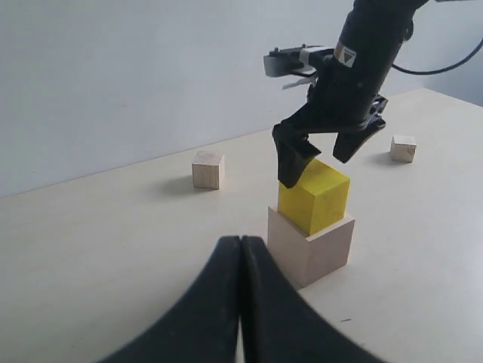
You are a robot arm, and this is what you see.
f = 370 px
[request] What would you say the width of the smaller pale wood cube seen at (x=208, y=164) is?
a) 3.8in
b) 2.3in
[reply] b
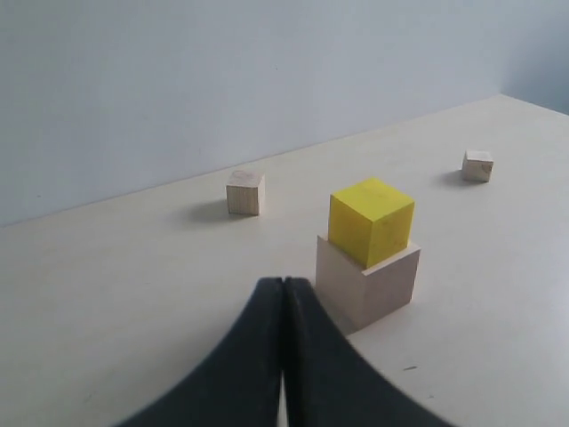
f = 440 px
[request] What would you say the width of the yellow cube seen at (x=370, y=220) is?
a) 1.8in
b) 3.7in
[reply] b
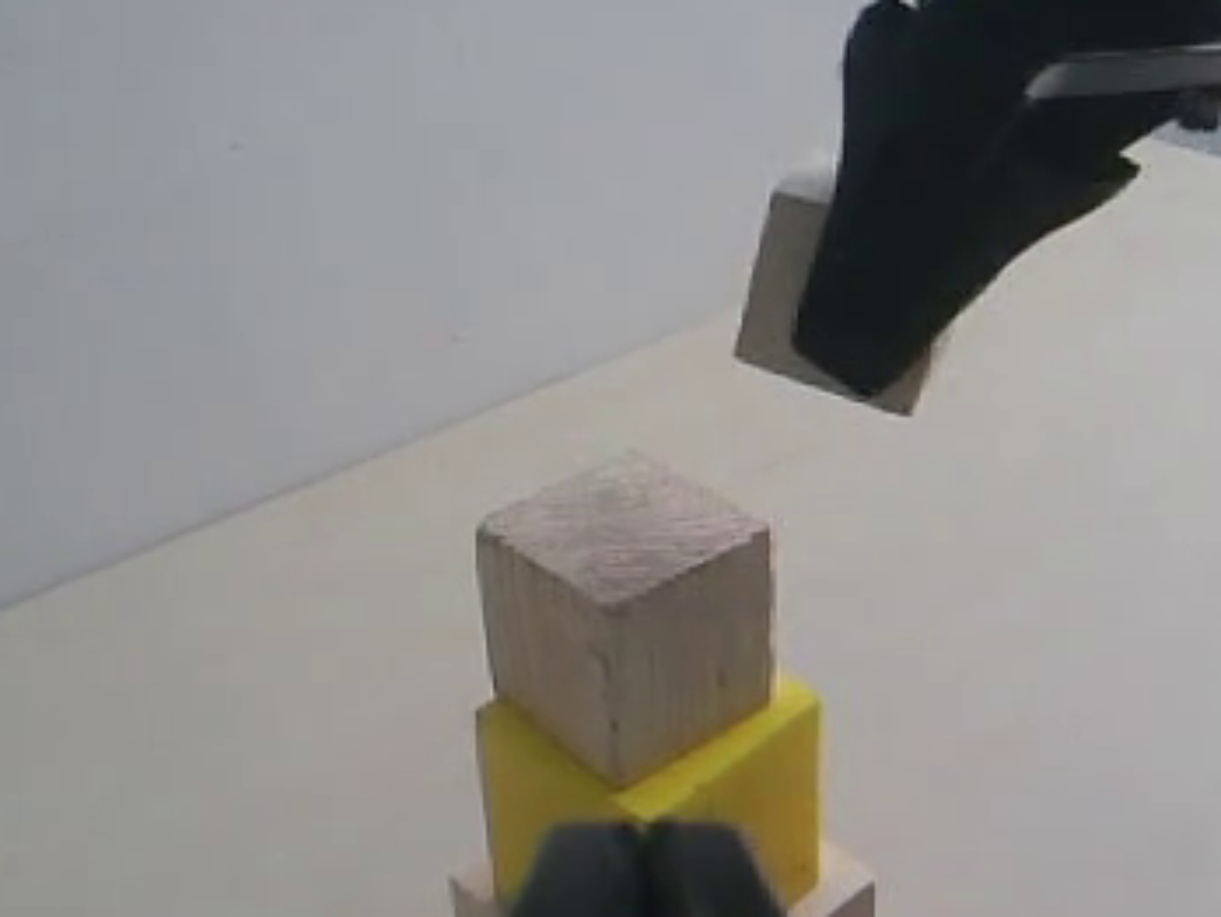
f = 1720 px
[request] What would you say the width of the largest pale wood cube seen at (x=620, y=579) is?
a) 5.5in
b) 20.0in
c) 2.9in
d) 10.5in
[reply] c
